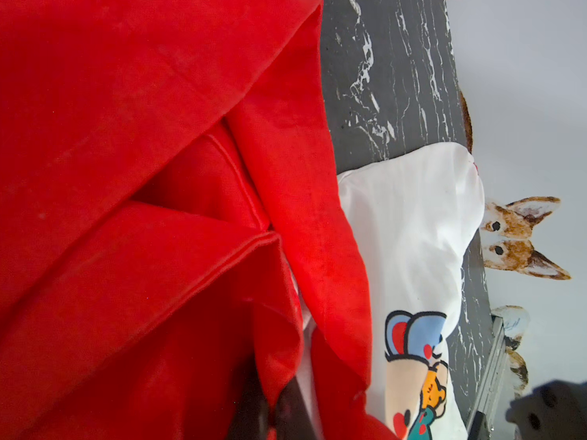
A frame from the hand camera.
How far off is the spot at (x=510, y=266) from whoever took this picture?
That's 0.538 m.
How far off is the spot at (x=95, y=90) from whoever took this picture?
That's 0.059 m.
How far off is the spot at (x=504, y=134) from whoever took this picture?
That's 0.456 m.
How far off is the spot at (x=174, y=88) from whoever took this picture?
That's 0.069 m.
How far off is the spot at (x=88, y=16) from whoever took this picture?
That's 0.061 m.
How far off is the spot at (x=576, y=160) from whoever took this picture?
That's 0.420 m.
